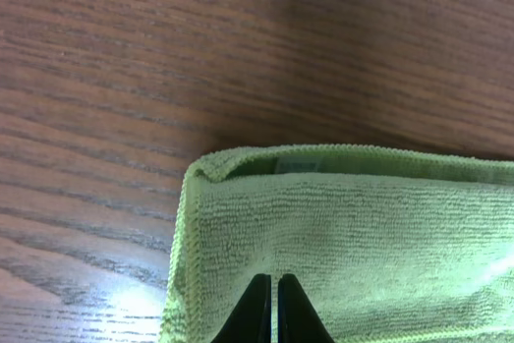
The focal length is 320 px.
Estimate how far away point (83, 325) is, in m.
0.138
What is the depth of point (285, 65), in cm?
15.0
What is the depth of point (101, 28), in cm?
13.7
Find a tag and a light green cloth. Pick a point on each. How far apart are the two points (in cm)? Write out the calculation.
Tag: at (291, 163), depth ≈ 14.7 cm
Light green cloth: at (428, 242), depth ≈ 15.0 cm
Difference in the image plane ≈ 7.5 cm
Depth difference = 15.0 − 14.7 = 0.3 cm
Total distance = √(difference in the image plane² + depth difference²) = √(7.5² + 0.3²) = 7.5 cm
